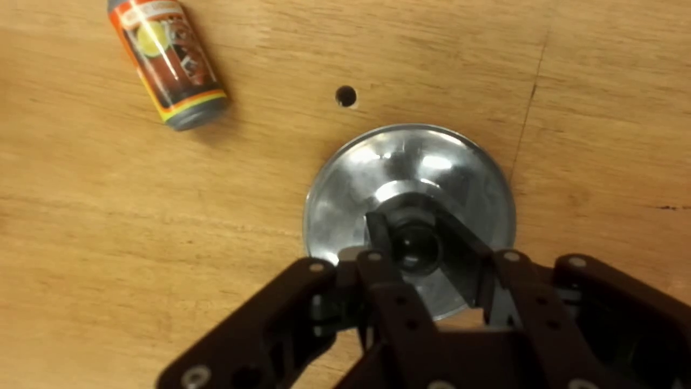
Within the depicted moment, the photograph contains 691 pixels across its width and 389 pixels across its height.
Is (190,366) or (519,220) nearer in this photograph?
(190,366)

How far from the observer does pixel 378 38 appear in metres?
0.173

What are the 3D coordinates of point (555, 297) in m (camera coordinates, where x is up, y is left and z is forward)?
(-0.025, -0.052, 0.099)

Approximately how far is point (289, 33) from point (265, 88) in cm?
2.6

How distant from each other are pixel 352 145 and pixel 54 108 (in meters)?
0.151

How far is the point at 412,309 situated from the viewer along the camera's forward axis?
0.306 ft

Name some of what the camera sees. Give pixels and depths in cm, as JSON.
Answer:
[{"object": "small brown-and-orange cylindrical container", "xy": [170, 65], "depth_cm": 15.9}, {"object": "pale wooden table", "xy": [135, 243], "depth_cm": 21.0}]

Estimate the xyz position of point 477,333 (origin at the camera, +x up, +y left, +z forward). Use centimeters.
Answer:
(-3.3, -3.1, 9.5)

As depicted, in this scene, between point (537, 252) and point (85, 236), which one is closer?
point (537, 252)

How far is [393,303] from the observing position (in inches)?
3.76

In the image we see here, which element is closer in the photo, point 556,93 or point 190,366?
point 190,366

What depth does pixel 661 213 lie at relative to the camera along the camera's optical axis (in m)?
0.177

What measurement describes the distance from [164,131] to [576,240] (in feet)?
0.665

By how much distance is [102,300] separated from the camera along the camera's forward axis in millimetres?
220

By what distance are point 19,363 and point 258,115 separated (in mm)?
212

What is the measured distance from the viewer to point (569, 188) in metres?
0.179

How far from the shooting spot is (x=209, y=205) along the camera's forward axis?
200 mm

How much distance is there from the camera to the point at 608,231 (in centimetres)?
18.2
